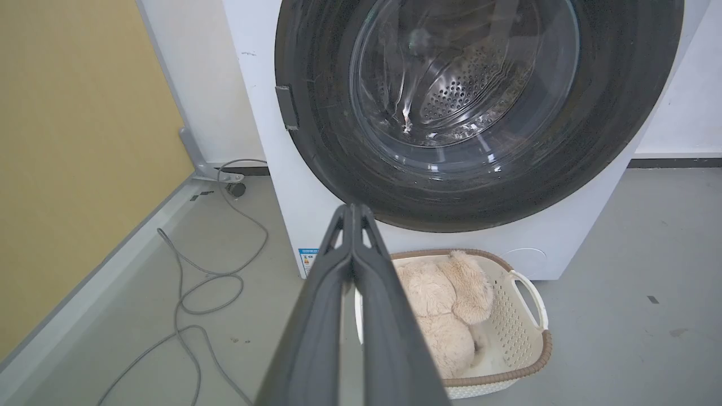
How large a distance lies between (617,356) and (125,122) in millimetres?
1326

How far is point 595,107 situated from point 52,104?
3.406ft

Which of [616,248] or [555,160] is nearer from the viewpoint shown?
[555,160]

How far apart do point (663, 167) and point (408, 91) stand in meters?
1.22

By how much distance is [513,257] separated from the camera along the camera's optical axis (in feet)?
1.93

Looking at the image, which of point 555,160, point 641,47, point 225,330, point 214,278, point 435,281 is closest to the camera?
point 641,47

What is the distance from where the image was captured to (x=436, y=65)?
409mm

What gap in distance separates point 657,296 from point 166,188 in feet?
4.68

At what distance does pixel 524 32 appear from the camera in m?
0.36

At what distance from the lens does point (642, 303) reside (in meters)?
0.60

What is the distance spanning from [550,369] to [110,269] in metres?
1.11

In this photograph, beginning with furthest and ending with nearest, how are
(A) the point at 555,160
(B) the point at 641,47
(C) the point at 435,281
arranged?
(C) the point at 435,281
(A) the point at 555,160
(B) the point at 641,47

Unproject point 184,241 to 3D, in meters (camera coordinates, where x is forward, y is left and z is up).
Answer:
(0.890, 0.567, -0.146)

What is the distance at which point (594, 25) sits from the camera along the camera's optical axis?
1.015ft

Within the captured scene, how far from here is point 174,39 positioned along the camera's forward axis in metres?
0.86

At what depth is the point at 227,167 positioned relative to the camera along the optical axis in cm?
114.7

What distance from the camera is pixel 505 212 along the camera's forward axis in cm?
46.2

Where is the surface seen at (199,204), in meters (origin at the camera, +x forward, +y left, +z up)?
(1.046, 0.606, -0.034)

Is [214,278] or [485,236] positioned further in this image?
[214,278]

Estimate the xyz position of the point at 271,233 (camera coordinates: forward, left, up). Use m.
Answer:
(0.885, 0.281, -0.119)

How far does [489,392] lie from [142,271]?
928 mm

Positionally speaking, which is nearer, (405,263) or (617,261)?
(405,263)

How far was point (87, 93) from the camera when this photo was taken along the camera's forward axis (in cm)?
66.5
